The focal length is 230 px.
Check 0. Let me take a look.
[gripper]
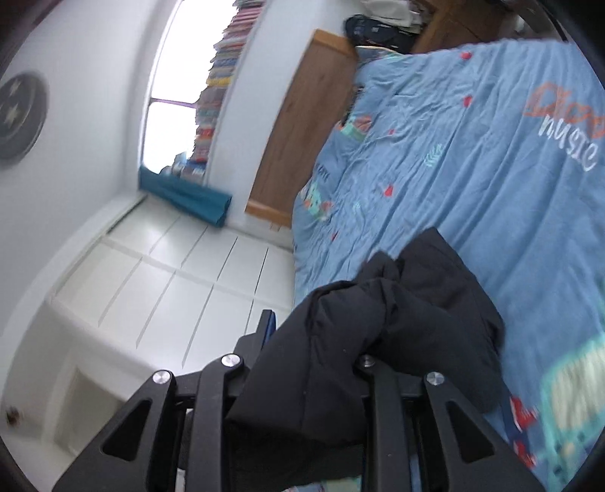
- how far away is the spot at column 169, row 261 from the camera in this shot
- 151 cm
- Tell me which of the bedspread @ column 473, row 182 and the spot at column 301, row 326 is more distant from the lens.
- the bedspread @ column 473, row 182
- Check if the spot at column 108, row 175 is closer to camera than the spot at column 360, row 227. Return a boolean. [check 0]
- false
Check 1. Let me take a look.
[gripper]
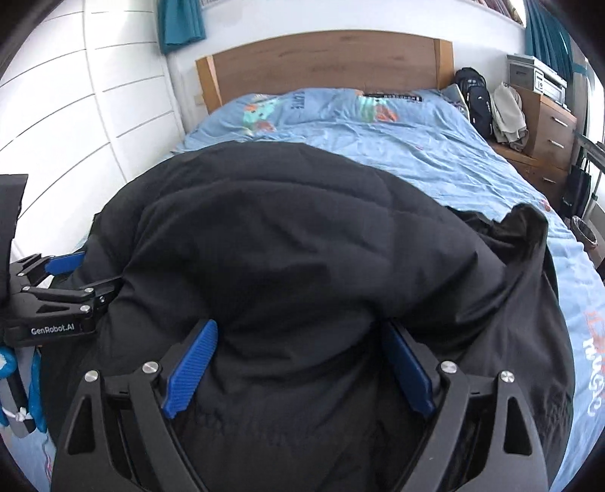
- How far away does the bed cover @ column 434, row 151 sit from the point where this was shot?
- 55 cm
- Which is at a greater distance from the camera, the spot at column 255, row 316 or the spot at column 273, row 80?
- the spot at column 273, row 80
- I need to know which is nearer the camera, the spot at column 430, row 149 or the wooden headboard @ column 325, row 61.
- the spot at column 430, row 149
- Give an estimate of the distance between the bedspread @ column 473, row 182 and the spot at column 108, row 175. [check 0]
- 240 cm
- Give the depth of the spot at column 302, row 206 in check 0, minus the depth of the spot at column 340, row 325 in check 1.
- 146 cm
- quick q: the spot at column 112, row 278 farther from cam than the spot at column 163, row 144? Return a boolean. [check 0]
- false
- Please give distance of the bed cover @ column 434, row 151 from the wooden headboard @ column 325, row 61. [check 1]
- 91 cm
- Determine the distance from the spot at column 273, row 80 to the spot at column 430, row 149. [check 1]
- 102 cm
